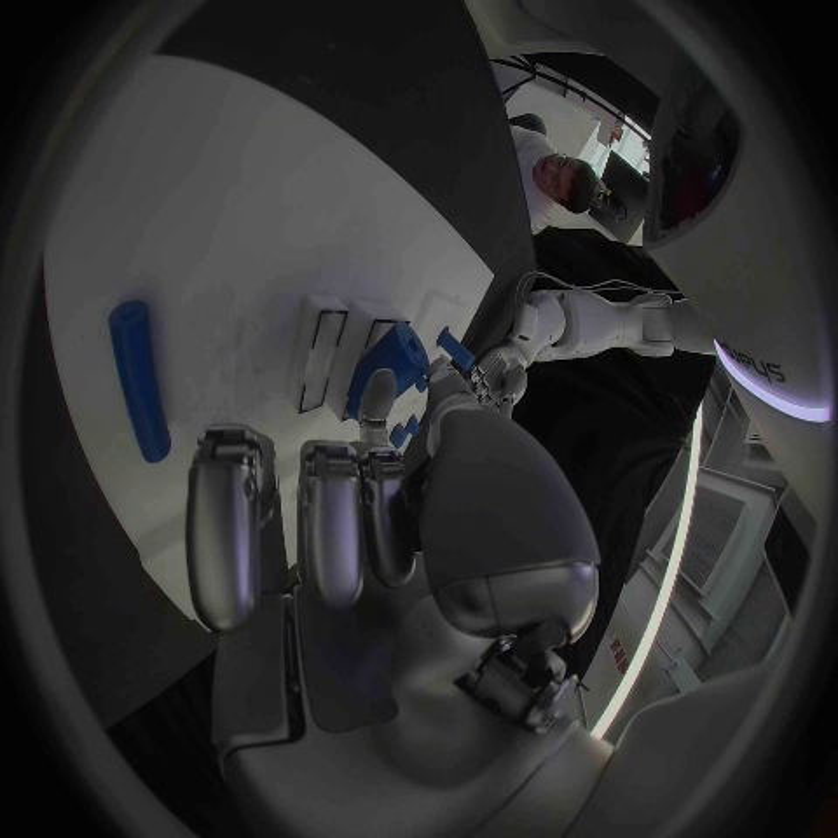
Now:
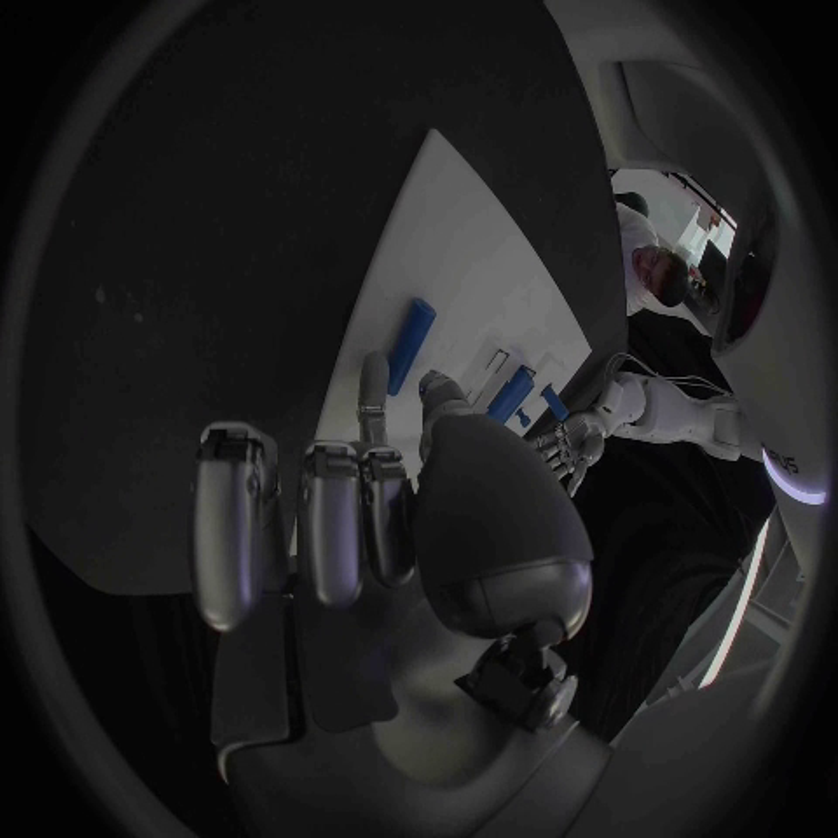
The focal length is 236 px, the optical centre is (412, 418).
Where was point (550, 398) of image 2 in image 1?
[450, 346]
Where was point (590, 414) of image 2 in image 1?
[506, 347]
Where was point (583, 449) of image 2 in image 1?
[505, 388]
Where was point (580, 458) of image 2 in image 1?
[503, 398]
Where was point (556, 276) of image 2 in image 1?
[410, 177]
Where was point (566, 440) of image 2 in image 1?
[485, 383]
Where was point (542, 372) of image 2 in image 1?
[426, 317]
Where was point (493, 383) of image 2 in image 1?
[342, 361]
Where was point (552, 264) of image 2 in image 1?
[397, 157]
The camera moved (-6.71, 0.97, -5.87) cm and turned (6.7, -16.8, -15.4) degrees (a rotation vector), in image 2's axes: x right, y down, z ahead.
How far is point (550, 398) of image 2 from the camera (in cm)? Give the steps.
Same point in image 1: (450, 346)
Lens distortion: too large to triangulate
Depth: about 29.0 cm
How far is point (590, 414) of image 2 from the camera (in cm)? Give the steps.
Same point in image 1: (506, 347)
Lens distortion: too large to triangulate
Depth: about 37.7 cm
